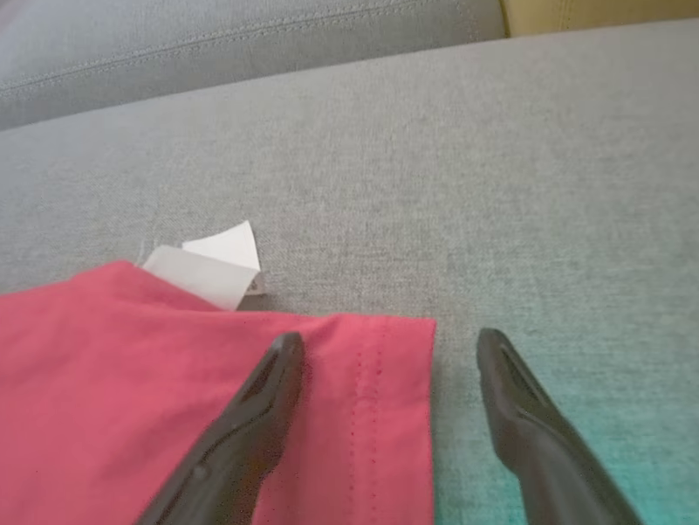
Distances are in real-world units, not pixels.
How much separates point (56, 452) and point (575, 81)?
23.1 centimetres

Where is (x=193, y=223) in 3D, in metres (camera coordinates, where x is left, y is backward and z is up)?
(0.059, -0.171, 0.015)

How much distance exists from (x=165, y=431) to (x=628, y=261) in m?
0.14

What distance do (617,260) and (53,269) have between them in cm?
20.0

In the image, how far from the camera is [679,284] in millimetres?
114

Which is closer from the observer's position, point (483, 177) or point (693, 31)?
point (483, 177)

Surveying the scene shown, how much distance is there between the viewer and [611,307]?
4.47 inches

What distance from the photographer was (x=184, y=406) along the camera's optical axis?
0.10 metres

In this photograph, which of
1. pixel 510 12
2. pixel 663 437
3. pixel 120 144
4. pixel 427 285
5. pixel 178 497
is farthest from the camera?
pixel 510 12

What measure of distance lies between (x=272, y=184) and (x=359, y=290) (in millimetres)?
67

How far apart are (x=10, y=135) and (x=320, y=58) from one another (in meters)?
0.24

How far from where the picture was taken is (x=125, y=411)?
0.362 ft

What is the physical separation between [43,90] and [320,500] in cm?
51.5

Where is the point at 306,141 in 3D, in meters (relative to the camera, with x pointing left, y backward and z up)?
(0.018, -0.195, 0.052)

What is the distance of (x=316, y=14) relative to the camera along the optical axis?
39.7 centimetres

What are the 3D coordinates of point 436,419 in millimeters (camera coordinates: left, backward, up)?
(-22, -104, -40)

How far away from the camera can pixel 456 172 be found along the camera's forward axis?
161mm

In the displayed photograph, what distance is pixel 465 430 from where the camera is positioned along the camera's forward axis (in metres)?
0.10

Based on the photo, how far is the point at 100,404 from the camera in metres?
0.11

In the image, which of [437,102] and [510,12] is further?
[510,12]

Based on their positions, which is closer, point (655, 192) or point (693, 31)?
point (655, 192)

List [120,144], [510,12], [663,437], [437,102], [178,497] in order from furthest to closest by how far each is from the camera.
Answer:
1. [510,12]
2. [120,144]
3. [437,102]
4. [663,437]
5. [178,497]

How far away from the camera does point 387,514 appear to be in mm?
88
